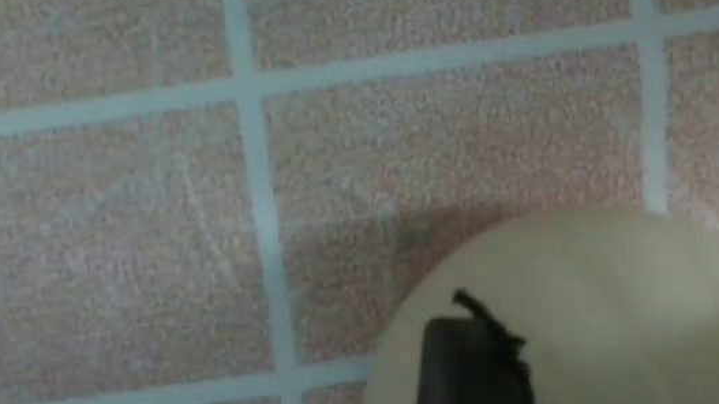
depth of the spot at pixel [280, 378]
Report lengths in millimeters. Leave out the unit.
163
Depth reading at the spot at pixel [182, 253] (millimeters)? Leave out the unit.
156
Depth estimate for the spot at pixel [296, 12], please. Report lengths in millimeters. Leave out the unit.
151
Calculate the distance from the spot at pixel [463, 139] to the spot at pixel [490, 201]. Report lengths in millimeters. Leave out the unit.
9
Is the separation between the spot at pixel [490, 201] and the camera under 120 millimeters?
no
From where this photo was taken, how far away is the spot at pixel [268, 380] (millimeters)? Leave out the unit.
163
